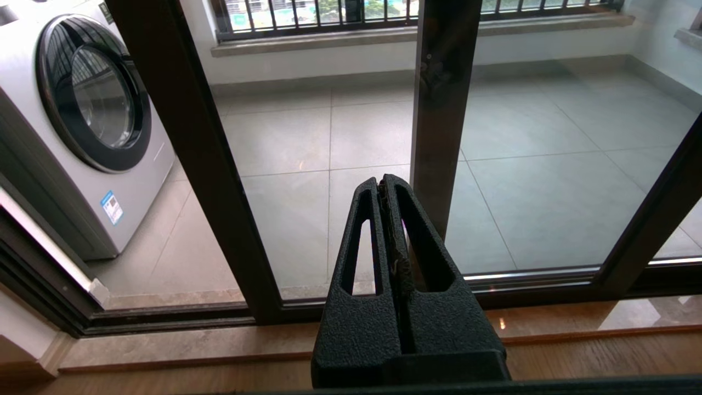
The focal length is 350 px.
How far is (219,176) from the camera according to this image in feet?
2.101

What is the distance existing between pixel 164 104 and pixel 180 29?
0.117 m

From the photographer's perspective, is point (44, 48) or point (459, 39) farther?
point (44, 48)

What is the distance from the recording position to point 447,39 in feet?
1.632

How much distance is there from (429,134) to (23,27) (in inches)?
38.32

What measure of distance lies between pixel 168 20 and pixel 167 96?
11.0 cm

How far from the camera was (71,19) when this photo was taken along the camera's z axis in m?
0.963

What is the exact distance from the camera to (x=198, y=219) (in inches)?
53.63

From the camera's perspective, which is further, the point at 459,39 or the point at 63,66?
the point at 63,66

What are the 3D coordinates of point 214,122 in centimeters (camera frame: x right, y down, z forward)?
(-22.4, -12.5, 56.9)

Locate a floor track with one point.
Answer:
(181,316)

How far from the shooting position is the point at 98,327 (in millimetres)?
1062

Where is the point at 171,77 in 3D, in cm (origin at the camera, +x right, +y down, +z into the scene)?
(-26.1, -17.7, 50.5)

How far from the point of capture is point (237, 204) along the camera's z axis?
69.4 cm

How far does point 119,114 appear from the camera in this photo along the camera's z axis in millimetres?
1136

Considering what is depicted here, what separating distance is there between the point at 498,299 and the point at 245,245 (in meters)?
0.710

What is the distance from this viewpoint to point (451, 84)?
0.547 meters
